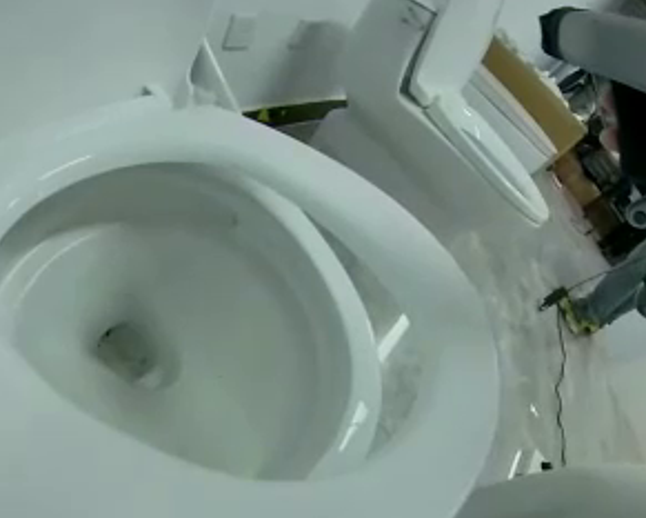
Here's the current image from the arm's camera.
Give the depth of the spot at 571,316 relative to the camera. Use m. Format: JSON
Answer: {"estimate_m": 1.779}
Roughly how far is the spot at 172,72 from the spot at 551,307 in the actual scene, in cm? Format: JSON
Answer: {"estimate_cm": 204.6}
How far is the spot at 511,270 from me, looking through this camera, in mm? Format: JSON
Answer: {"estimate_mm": 1646}
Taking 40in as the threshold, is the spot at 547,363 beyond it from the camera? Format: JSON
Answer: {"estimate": true}
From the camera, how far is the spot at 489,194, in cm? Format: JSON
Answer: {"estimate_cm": 85.1}
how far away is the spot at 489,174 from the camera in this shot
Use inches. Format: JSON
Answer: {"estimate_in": 32.7}
